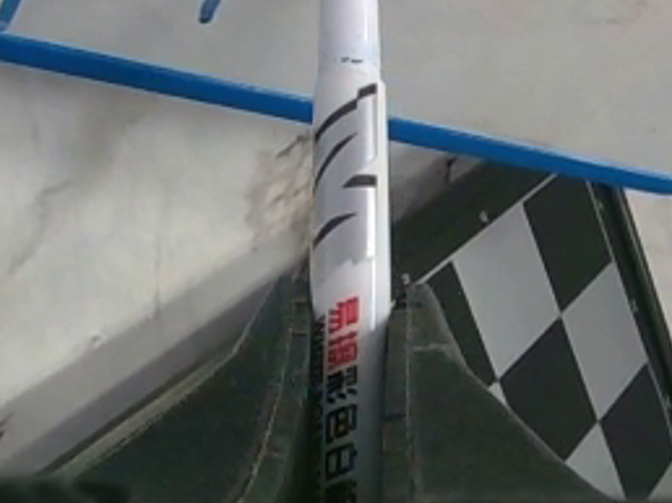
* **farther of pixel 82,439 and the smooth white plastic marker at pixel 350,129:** pixel 82,439
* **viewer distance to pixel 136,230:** 22.0 cm
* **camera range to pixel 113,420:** 21.0 cm
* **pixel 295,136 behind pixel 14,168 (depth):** 5.1 cm
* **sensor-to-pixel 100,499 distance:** 7.0 cm
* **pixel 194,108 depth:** 23.2 cm
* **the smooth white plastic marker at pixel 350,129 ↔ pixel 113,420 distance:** 10.2 cm
